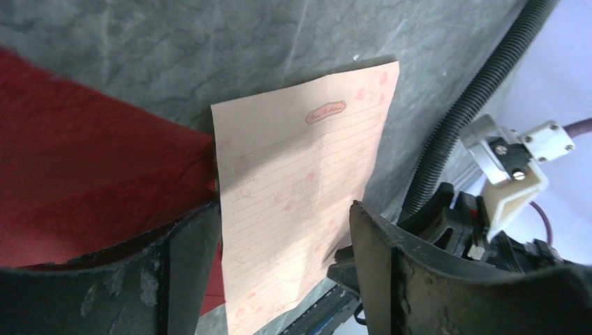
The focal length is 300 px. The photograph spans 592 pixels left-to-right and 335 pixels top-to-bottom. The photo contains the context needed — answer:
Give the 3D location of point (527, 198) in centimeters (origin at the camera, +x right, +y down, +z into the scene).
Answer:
(14.2, 1.8, 18.3)

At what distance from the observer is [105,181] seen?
10.8cm

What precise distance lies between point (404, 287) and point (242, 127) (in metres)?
0.097

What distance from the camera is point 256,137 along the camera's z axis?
14.9 cm

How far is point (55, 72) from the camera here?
0.279 ft

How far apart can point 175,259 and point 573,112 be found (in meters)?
0.598

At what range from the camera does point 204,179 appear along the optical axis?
0.139 metres

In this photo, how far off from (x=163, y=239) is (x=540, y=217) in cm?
67.7

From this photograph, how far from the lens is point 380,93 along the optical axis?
20.5 centimetres

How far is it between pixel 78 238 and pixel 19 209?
0.073 feet

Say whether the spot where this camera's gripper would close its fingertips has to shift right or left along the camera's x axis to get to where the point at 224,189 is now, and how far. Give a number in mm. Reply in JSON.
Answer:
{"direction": "left", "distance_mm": 29}

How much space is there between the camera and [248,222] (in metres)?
0.176

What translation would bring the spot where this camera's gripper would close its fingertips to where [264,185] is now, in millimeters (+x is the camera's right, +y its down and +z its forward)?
(-11, -8, 21)

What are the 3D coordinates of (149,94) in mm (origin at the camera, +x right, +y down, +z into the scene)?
(-51, -26, 105)

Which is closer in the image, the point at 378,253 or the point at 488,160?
the point at 378,253

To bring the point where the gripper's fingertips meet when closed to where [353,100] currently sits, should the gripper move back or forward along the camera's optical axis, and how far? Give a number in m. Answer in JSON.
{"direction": "forward", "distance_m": 0.039}

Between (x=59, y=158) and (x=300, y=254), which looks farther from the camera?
(x=300, y=254)

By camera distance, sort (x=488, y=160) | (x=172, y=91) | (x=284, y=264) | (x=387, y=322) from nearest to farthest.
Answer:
(x=387, y=322)
(x=172, y=91)
(x=488, y=160)
(x=284, y=264)

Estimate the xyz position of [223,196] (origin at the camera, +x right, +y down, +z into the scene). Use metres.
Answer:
(-0.036, 0.014, 0.153)

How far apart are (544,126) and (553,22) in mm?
388

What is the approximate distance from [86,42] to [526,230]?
0.724 m

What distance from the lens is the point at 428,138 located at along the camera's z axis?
313mm

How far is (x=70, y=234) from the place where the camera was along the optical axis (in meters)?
0.108

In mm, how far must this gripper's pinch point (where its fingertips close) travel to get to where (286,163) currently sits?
32

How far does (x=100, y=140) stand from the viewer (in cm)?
10.1

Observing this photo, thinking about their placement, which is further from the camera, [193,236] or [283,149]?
[283,149]

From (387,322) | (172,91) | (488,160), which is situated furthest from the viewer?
(488,160)
